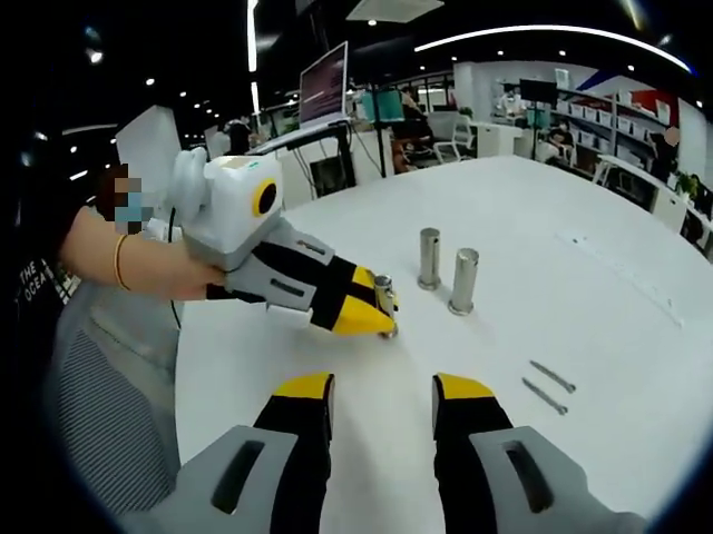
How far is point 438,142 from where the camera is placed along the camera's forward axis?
212.7 cm

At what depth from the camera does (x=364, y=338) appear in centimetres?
21.1

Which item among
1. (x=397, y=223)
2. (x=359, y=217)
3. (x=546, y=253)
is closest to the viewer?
(x=546, y=253)

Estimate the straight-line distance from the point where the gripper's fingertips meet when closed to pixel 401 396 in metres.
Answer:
0.053

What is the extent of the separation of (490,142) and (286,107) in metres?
4.186

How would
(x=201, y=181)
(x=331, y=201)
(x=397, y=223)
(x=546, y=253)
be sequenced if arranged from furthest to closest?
(x=331, y=201) > (x=397, y=223) > (x=546, y=253) > (x=201, y=181)

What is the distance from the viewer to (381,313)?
17.7 centimetres

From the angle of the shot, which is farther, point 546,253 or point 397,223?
point 397,223

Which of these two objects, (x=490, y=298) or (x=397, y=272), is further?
(x=397, y=272)

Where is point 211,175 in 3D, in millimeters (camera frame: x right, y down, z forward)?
(-97, -59, 110)

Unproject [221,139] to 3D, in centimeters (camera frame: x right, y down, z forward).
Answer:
(-261.2, -230.4, 302.2)

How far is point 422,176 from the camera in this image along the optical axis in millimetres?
588

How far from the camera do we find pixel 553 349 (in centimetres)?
16.0

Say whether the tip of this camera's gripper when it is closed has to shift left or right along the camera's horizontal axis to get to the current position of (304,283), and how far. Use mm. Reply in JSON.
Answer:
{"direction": "left", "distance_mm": 52}

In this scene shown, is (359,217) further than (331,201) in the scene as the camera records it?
No

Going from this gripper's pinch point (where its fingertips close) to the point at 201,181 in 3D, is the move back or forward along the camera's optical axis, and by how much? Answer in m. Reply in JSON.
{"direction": "back", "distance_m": 0.020}

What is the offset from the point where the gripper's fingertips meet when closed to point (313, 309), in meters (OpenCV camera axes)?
(-0.044, -0.035, 0.034)

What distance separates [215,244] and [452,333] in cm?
20.1

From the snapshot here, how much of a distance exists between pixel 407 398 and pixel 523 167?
0.831 m

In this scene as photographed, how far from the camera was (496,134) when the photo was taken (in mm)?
2596

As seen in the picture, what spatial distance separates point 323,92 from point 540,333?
30.25 inches

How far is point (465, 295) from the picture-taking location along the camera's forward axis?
0.661ft

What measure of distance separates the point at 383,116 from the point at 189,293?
1849 millimetres

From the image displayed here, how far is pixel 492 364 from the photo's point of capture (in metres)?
0.167

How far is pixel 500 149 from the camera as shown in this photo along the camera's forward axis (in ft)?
8.863

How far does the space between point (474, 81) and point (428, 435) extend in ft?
19.872

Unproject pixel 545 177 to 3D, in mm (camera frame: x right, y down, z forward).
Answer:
(545, -296, 549)
